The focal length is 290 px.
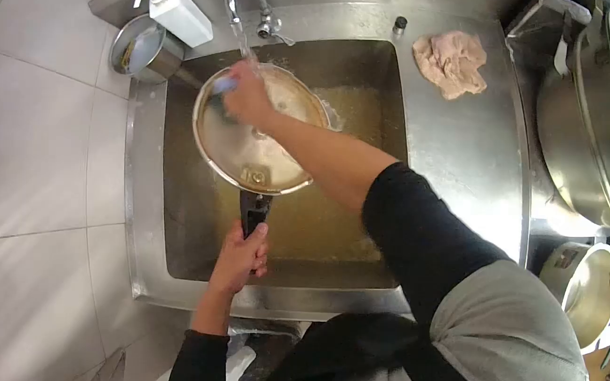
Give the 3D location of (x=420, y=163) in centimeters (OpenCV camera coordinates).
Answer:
(22.2, -5.6, 52.9)

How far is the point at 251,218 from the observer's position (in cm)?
47.8

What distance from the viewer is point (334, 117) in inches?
23.98

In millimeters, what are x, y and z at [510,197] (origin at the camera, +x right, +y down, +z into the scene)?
(434, -3, 503)

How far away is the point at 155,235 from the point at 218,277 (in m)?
0.273

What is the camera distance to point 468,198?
514mm

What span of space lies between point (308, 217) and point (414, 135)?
401 mm

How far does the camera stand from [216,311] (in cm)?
39.5

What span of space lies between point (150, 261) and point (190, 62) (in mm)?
487

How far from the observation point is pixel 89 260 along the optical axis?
458 mm

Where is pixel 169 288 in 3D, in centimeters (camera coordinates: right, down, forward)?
(-30.6, 21.8, 58.2)

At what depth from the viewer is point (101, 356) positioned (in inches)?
16.96

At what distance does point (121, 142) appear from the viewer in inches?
22.80

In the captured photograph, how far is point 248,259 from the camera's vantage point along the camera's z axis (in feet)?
1.470

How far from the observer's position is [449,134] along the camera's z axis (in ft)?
1.736
